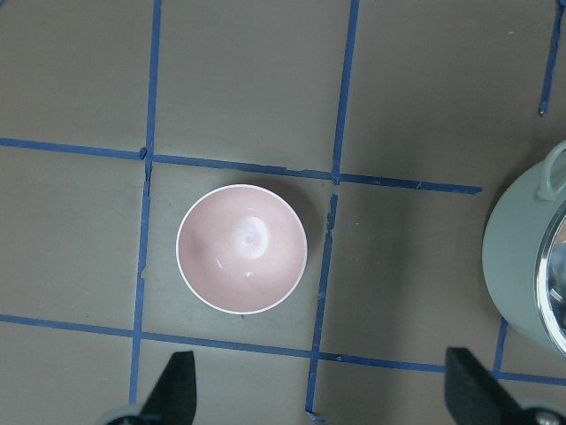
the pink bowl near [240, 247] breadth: 14.8cm
